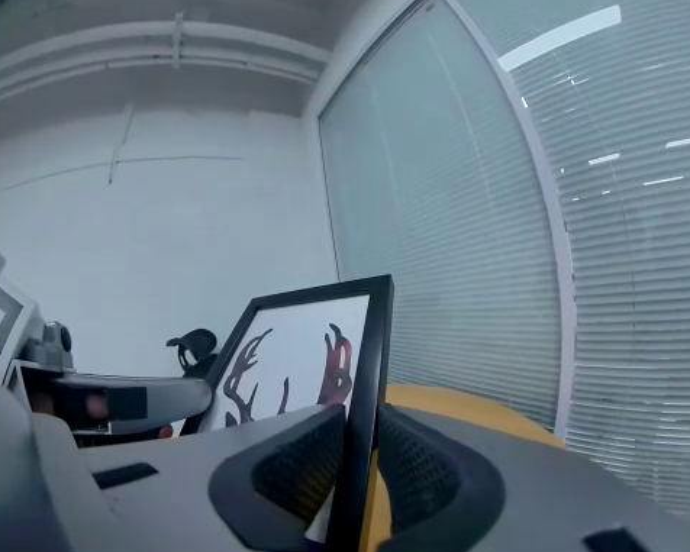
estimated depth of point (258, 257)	1.423 m
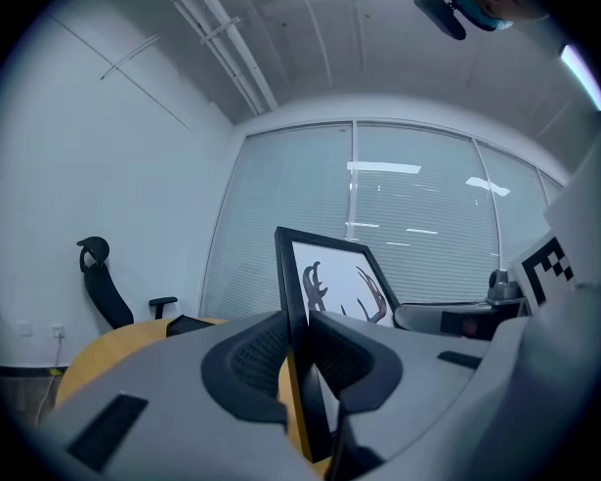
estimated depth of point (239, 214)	1.228 m
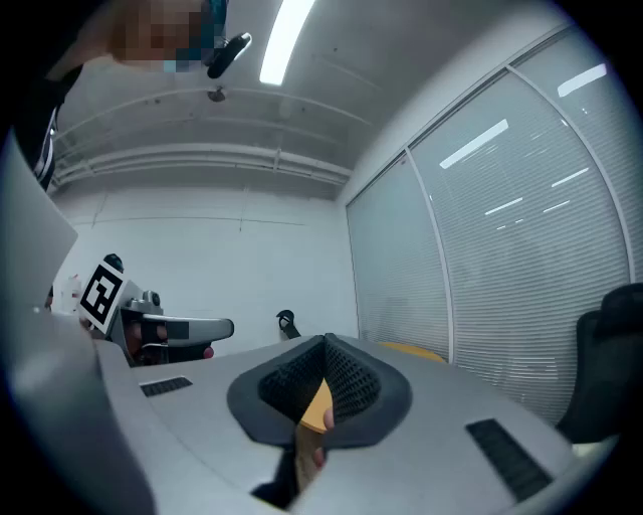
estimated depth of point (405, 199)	1.275 m
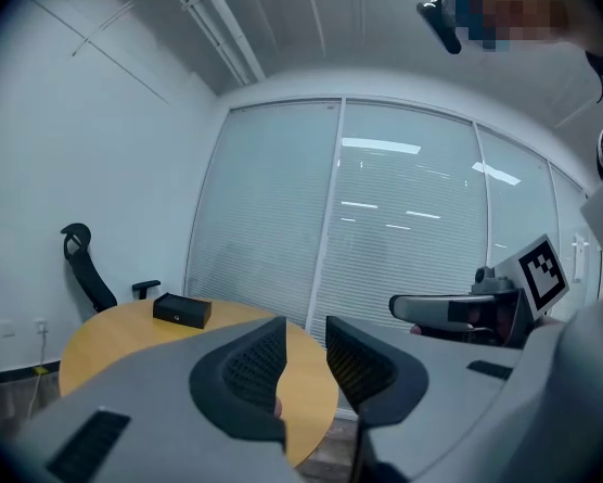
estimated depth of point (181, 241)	1.358 m
